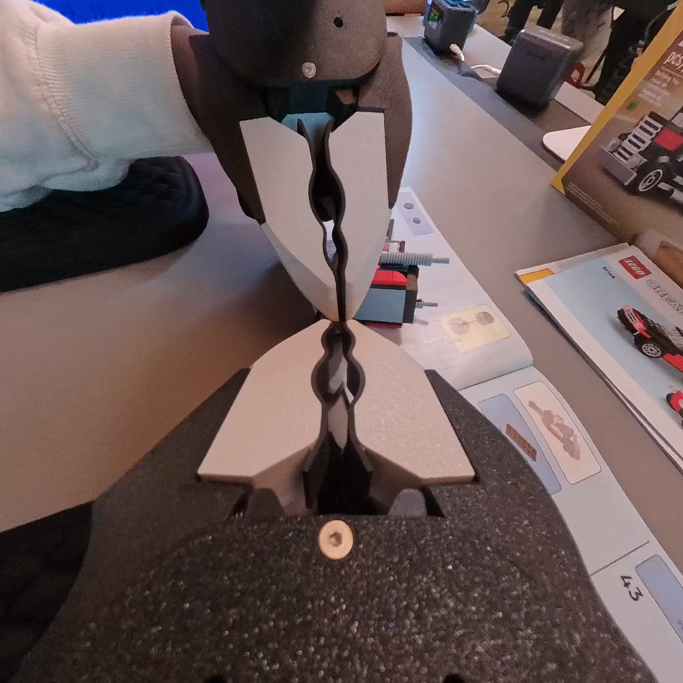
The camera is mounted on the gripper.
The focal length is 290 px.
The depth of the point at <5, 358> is 16.8cm.
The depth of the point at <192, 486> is 6.2cm.
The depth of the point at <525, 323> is 20.9cm.
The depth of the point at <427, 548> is 4.9cm.
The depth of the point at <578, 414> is 17.8cm.
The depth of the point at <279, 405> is 8.2cm.
